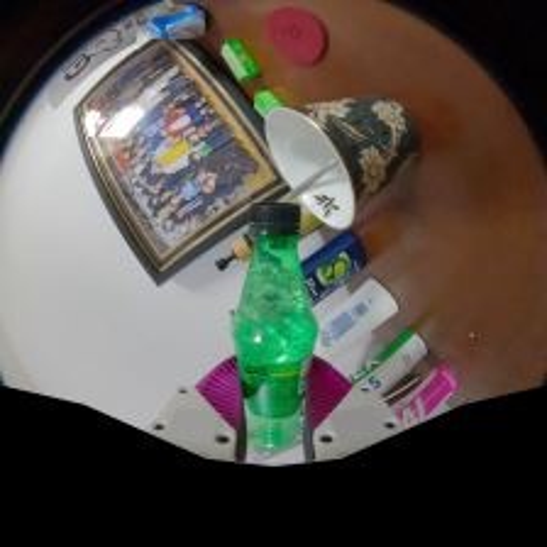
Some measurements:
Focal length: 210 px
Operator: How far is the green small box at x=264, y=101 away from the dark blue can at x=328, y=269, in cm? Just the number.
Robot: 27.3
